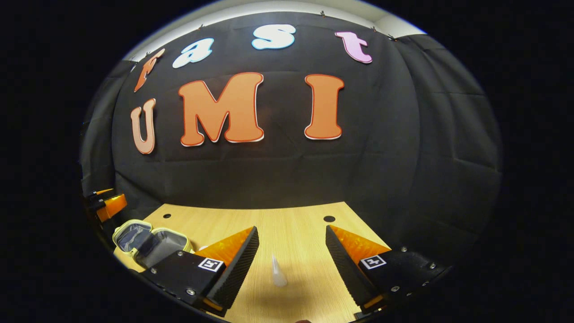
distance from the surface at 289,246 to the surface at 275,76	27 in
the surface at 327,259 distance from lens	14 in
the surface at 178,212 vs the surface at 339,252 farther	The surface at 178,212
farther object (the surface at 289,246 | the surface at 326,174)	The surface at 326,174
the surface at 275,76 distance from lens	17 in
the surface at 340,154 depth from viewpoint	24 in
